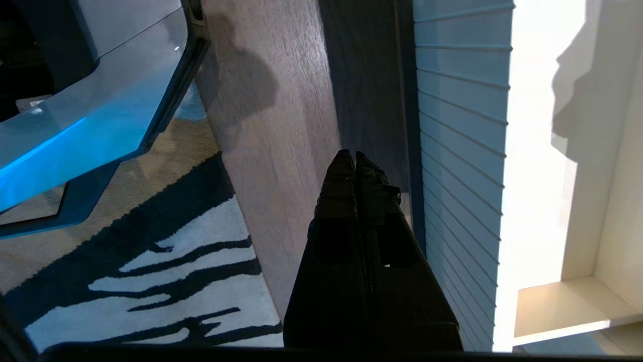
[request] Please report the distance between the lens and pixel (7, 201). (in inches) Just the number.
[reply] 14.0
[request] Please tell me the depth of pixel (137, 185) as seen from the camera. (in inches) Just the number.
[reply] 23.6
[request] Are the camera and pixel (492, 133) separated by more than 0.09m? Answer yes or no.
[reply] yes
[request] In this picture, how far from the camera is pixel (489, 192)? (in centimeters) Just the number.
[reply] 21.8
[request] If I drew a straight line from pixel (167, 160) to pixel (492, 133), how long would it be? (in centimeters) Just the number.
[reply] 55.2
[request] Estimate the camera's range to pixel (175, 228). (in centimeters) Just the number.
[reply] 63.7
